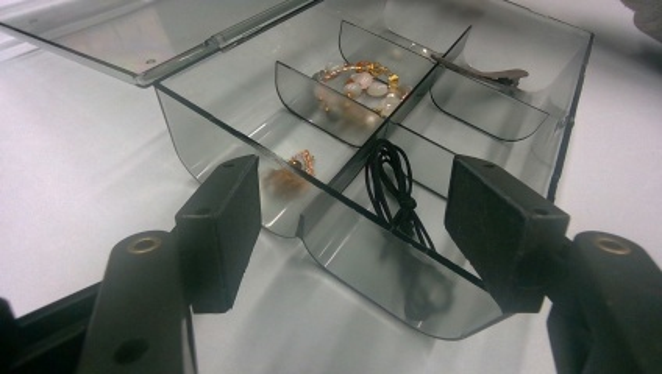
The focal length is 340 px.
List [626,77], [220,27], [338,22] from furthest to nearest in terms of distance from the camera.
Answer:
[626,77], [220,27], [338,22]

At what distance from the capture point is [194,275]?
0.199 feet

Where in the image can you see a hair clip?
[475,74]

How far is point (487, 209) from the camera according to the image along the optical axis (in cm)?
6.8

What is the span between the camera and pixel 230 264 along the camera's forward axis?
64 millimetres

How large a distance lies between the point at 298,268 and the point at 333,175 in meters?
0.047

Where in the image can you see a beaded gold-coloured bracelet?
(359, 81)

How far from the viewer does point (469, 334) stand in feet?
0.320

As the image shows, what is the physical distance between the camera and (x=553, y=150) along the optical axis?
0.119 metres

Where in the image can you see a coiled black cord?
(394, 190)

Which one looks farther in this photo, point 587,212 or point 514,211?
point 587,212

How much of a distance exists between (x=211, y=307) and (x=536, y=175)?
11.8 cm

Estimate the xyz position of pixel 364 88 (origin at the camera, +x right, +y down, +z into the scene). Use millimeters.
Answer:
(18, -53, 180)

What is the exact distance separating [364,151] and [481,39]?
136mm

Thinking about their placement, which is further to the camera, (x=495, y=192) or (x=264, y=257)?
(x=264, y=257)

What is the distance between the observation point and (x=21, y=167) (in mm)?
134

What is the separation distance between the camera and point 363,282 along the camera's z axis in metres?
0.114

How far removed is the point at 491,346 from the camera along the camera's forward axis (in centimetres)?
11.6

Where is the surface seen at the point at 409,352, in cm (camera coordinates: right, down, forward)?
(2.6, 5.5, 11.2)

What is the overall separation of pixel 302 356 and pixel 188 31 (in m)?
0.198
